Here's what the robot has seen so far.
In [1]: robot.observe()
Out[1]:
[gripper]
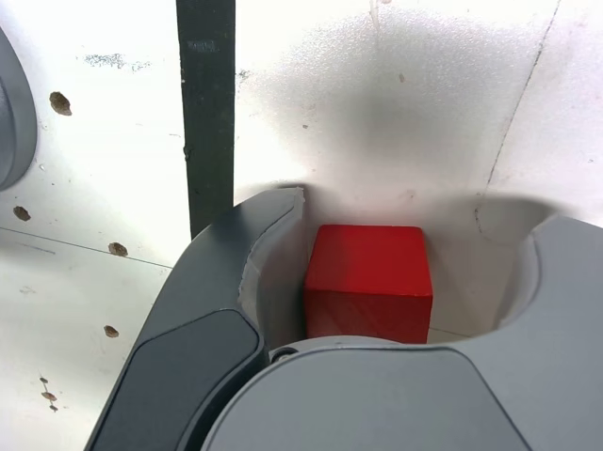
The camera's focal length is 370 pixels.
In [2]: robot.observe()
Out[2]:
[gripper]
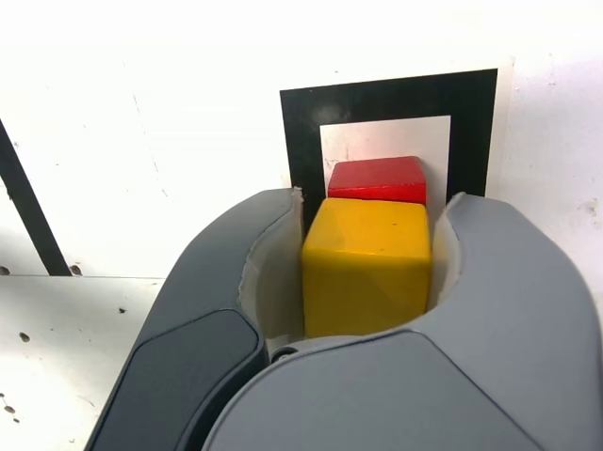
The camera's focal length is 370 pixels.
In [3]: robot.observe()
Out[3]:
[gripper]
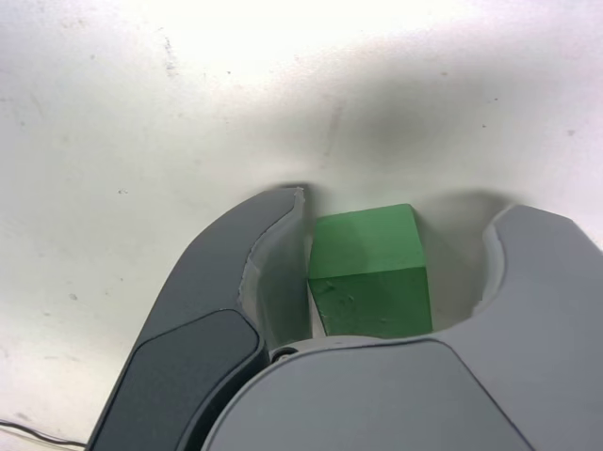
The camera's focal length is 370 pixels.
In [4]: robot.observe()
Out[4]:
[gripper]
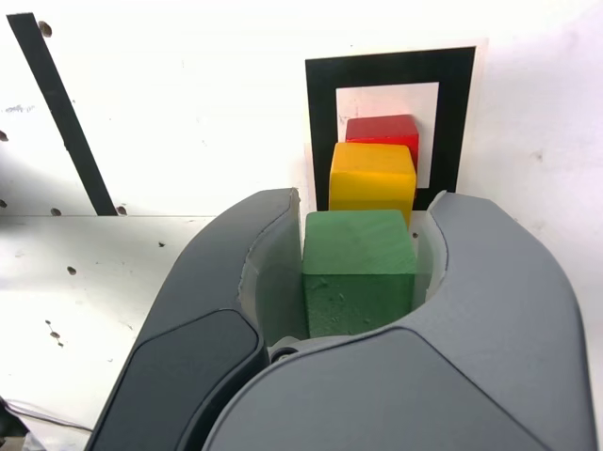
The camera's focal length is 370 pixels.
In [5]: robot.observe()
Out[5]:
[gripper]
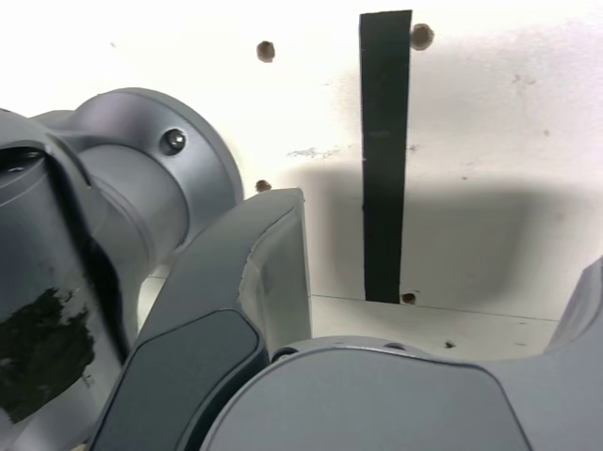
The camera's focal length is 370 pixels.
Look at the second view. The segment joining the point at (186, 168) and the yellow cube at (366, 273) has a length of thirteen centimetres.
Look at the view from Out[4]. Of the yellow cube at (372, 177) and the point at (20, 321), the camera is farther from the point at (20, 321).
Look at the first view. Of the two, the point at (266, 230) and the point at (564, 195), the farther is the point at (564, 195).
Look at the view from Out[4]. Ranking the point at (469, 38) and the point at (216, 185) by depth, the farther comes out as the point at (216, 185).
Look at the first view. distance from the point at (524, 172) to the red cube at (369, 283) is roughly six centimetres
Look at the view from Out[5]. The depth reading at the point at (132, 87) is eighteen centimetres.
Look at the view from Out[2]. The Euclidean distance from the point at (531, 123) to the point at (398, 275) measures eleven centimetres.
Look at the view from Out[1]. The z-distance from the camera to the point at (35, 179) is seventeen centimetres.
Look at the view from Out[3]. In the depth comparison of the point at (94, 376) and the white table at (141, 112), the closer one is the white table at (141, 112).
